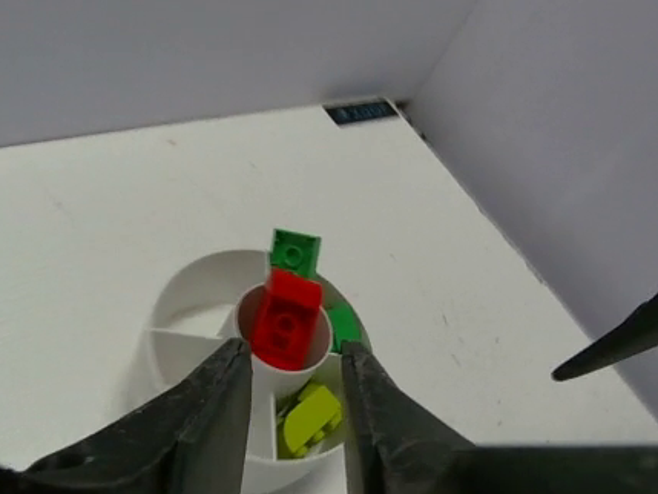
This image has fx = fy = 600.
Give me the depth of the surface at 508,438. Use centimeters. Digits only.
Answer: 52.6
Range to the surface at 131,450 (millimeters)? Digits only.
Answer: 77
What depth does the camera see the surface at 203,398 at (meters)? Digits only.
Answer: 0.100
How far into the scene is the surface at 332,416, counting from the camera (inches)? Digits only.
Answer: 14.1
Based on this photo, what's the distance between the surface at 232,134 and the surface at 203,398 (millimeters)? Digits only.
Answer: 540
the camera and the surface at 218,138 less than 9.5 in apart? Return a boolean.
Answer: false
